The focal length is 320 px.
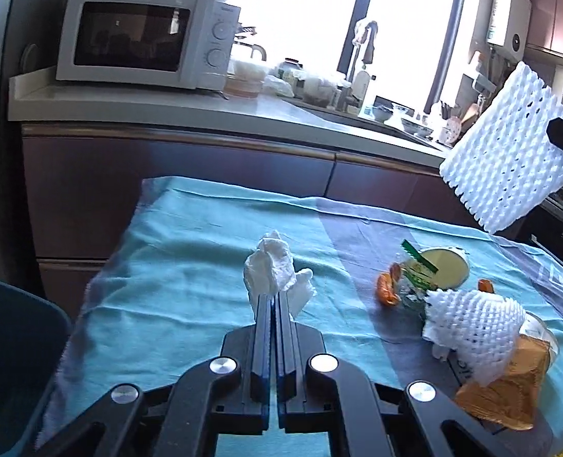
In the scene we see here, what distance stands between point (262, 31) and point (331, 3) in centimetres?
36.9

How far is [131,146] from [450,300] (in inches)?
22.84

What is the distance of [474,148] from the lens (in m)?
0.189

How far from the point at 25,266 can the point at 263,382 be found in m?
0.774

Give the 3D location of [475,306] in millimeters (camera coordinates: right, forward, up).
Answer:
(170, 233, -69)

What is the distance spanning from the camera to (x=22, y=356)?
25.6 cm

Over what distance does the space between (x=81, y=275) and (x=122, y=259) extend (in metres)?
0.490

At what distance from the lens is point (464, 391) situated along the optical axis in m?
0.214

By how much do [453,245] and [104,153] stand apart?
2.221 feet

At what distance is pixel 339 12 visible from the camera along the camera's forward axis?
1.196 m

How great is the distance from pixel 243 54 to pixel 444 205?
0.916 meters

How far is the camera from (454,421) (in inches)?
2.16

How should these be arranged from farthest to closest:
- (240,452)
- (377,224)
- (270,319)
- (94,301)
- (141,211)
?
1. (377,224)
2. (141,211)
3. (94,301)
4. (240,452)
5. (270,319)

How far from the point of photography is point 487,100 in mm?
1588

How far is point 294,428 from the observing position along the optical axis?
0.068m

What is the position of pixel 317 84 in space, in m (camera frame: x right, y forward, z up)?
(0.146, 1.149, 0.565)

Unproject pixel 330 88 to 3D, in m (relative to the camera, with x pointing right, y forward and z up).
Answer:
(0.199, 1.164, 0.555)

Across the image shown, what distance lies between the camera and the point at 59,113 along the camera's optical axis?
0.454 meters

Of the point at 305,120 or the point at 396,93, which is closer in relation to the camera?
the point at 305,120

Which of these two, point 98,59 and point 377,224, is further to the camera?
point 98,59

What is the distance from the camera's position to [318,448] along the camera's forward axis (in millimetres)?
166

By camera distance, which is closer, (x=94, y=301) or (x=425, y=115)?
(x=94, y=301)

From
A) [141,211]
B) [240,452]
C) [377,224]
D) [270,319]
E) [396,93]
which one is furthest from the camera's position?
[396,93]
